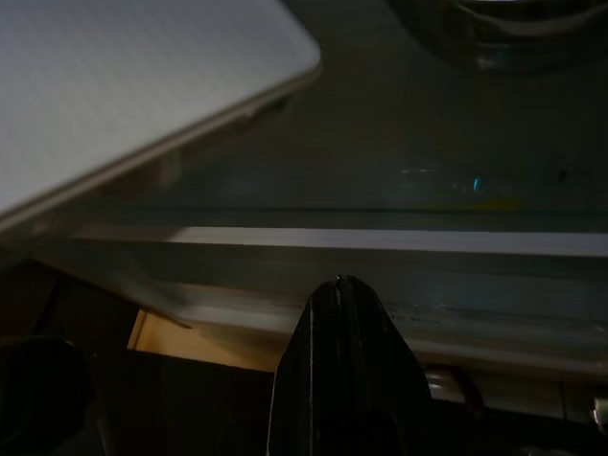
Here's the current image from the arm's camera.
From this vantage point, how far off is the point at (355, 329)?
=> 8 centimetres
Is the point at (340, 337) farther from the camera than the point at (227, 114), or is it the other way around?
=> the point at (227, 114)
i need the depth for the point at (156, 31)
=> 21 centimetres
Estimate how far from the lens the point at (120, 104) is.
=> 20 centimetres
